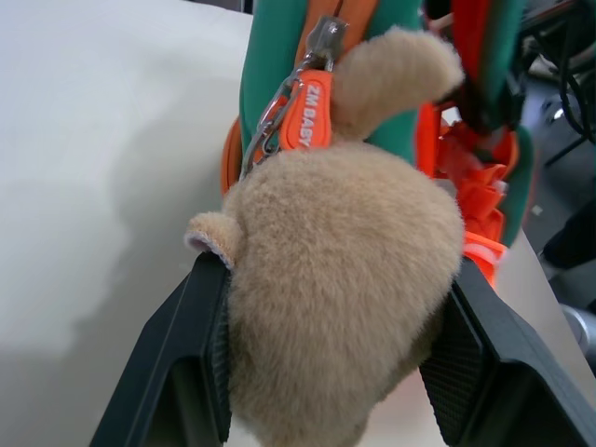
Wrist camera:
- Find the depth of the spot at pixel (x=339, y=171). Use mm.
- 76 millimetres
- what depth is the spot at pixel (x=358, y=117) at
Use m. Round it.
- 0.11 metres
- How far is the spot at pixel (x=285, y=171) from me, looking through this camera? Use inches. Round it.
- 3 inches
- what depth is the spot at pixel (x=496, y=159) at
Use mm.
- 218 millimetres
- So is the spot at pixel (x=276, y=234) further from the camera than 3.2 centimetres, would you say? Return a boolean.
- true
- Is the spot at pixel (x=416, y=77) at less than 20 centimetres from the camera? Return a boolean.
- true
